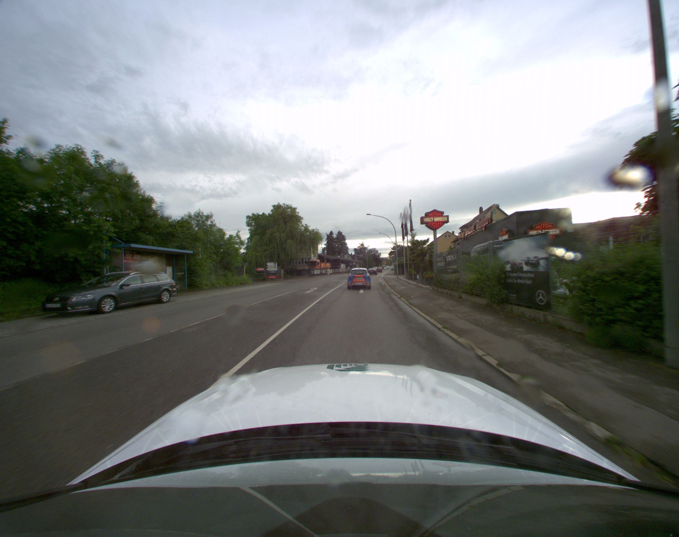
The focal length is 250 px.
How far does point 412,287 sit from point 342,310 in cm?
872

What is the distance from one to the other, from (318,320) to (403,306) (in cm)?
368

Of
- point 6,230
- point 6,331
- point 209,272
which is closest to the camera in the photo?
point 6,331

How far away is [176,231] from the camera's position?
59.0 feet

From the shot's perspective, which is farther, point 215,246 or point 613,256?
point 215,246

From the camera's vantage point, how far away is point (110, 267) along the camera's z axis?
13384 mm

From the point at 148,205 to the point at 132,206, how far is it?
92 cm

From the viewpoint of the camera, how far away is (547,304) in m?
6.53

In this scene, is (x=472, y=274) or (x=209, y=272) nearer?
(x=472, y=274)

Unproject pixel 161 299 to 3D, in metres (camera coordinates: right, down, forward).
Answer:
(-8.39, 1.46, 11.68)

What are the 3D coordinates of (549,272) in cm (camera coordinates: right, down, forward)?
(530, 13, 657)

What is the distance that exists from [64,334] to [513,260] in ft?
37.9

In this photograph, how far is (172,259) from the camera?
59.4 ft

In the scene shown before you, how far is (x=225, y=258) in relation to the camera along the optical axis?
91.3 feet

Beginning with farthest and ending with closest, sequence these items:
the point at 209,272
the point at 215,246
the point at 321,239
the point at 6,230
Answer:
the point at 321,239 > the point at 215,246 > the point at 209,272 > the point at 6,230

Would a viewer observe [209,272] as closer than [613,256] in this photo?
No

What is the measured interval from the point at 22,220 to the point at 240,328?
483 inches

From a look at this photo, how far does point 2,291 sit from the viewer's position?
9.95 metres

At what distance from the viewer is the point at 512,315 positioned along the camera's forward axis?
6688 mm

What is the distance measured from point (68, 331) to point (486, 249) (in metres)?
12.1

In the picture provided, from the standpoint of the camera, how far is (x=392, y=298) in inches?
475

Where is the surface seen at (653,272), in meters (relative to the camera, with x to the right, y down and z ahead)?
(4.37, 0.07, 3.58)

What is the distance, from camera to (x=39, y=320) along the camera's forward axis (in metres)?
7.64
